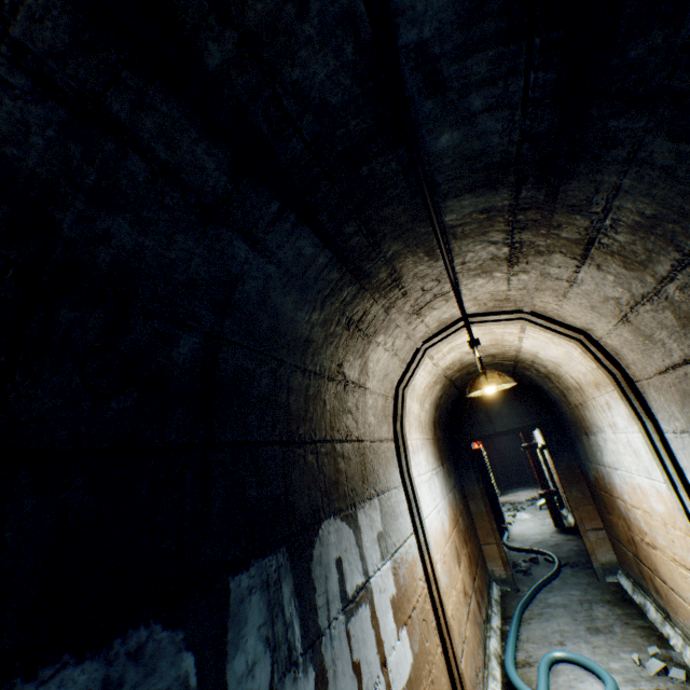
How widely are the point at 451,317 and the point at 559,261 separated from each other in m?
1.00

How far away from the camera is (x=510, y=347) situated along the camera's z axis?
12.5 feet

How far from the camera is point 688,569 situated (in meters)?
2.47

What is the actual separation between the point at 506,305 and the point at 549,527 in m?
7.63

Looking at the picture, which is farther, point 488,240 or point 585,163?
point 488,240

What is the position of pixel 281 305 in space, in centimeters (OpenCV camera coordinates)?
(-24, -15, 132)

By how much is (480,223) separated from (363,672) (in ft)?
6.54

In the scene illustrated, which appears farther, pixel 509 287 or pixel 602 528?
pixel 602 528

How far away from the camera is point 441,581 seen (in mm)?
2805

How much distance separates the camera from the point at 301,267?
1330 millimetres

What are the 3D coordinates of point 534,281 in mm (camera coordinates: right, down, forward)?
(1148, -383, 2094)

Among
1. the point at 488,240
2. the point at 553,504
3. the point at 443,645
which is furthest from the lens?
the point at 553,504

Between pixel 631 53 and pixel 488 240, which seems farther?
pixel 488 240

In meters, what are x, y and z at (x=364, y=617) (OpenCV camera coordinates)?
(0.09, 1.22, 1.54)

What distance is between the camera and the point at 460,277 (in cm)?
214

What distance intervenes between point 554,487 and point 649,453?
7.17m

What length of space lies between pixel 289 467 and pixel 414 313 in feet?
4.58

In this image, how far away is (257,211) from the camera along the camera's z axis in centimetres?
105

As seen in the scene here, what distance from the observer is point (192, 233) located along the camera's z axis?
921 mm

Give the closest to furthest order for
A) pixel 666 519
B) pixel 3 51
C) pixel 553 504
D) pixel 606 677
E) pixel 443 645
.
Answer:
1. pixel 3 51
2. pixel 443 645
3. pixel 666 519
4. pixel 606 677
5. pixel 553 504

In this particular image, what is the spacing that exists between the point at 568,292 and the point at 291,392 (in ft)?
5.82

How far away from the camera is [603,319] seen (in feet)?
6.86

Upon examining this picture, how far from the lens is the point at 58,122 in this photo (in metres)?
0.63
